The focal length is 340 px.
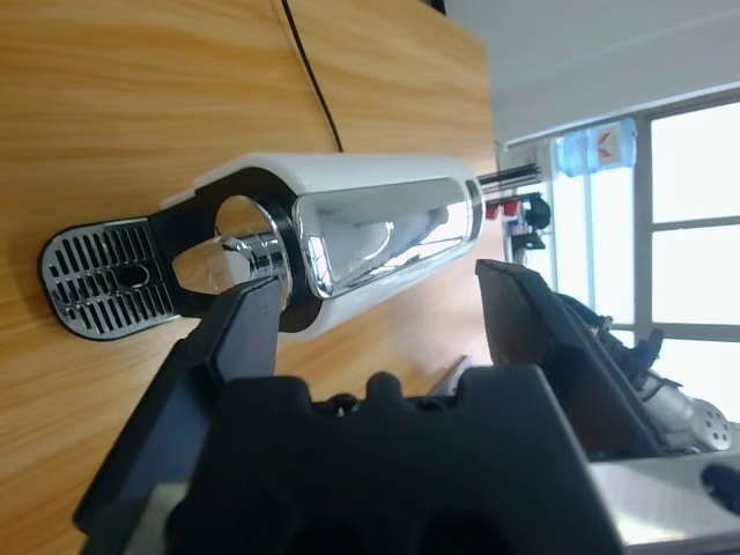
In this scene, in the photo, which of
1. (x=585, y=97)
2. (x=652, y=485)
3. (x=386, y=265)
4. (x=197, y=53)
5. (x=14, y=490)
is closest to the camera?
(x=652, y=485)

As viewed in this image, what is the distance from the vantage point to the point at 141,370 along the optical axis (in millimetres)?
282

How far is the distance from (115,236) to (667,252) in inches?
109.52

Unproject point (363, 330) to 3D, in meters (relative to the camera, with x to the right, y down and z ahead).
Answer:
(-0.020, 0.044, 0.497)

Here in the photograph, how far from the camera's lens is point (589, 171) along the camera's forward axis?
2.185m

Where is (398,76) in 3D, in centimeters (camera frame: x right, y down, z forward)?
(3.3, -35.6, 54.6)

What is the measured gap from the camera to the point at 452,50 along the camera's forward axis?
0.688 meters

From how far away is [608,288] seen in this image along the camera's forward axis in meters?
2.385

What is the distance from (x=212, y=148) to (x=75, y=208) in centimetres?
12.5

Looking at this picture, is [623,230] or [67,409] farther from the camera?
[623,230]

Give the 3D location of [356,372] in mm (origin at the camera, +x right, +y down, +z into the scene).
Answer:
(-30, 104, 487)

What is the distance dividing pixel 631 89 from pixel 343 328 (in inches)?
82.65

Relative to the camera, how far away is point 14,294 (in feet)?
0.729

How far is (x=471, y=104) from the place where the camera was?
0.759 m

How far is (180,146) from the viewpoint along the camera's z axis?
11.87 inches

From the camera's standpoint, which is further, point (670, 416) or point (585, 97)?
point (585, 97)

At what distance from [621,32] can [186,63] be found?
2.213 meters

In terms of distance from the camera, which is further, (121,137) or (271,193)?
(121,137)

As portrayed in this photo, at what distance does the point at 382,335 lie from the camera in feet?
1.740

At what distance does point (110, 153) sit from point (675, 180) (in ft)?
8.980

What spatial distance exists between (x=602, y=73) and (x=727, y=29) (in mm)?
526

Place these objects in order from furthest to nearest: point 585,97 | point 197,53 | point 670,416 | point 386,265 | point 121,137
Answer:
point 585,97
point 670,416
point 197,53
point 121,137
point 386,265

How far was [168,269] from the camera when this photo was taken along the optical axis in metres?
0.271
